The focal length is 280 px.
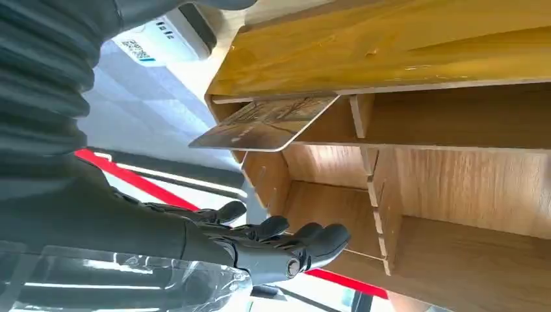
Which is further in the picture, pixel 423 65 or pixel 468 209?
pixel 468 209

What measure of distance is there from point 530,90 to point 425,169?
0.081 m

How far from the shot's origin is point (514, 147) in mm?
108

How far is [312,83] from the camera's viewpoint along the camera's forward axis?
0.467 feet

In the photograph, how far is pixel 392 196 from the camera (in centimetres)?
19.8

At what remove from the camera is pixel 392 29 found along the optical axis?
0.130 meters

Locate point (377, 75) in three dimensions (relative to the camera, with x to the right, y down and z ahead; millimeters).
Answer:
(45, -36, 123)

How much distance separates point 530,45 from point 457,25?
0.027 meters

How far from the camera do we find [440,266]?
0.200m

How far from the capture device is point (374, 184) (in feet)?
0.535

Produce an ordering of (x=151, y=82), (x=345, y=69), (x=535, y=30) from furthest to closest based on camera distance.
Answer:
(x=151, y=82) > (x=345, y=69) > (x=535, y=30)

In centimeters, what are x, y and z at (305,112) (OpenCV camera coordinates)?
(1.3, -2.0, 12.5)

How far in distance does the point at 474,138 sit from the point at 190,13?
18.9 centimetres

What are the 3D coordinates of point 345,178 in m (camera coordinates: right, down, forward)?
(0.059, 0.017, 0.239)

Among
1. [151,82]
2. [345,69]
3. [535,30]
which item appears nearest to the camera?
[535,30]

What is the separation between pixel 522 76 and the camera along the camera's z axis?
92 mm

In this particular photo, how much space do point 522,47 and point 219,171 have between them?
336.9 centimetres

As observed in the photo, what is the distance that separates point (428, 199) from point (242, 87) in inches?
6.16

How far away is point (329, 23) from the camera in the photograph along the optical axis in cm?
15.7

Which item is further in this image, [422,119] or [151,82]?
[151,82]

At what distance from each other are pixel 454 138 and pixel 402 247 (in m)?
0.126

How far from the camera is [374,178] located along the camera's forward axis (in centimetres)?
16.2
